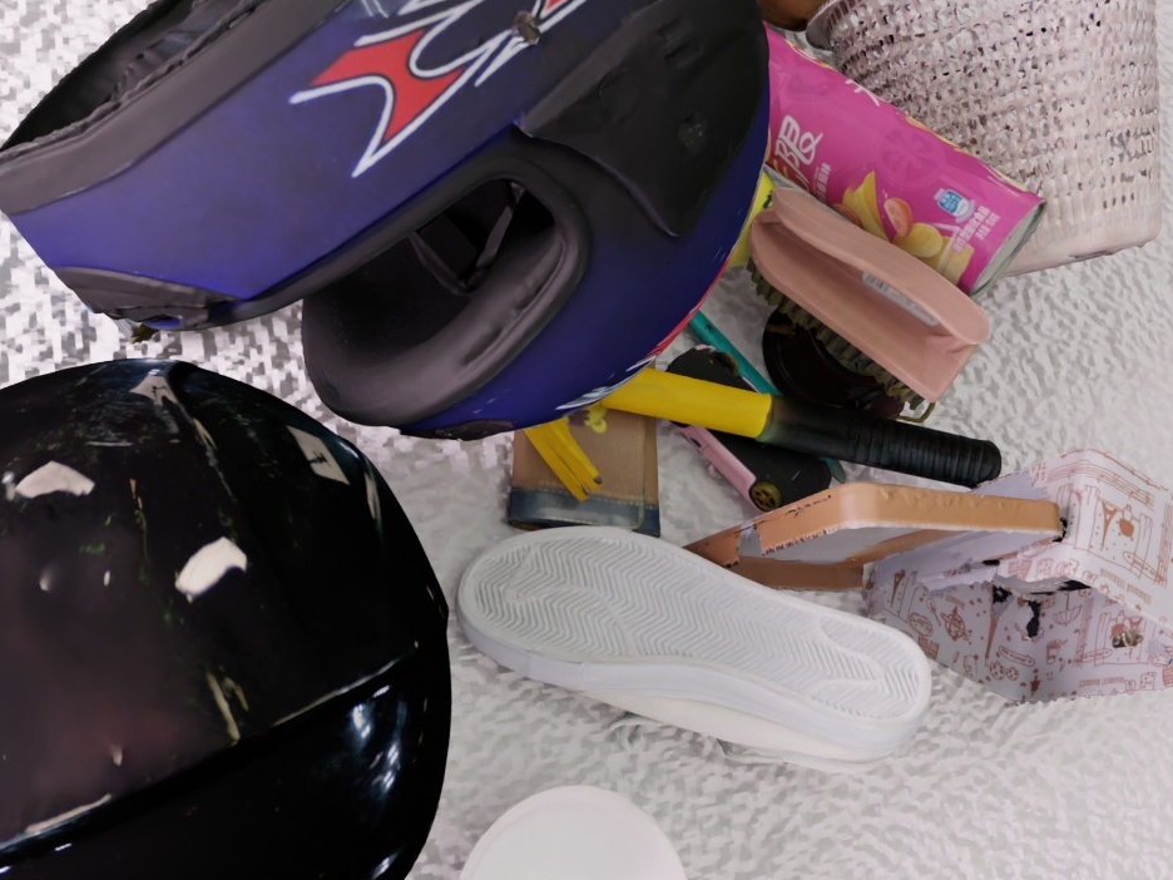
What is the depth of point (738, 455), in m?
0.666
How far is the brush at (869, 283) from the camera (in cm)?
65.3
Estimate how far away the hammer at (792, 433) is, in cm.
65.1
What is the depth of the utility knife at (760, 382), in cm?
70.8
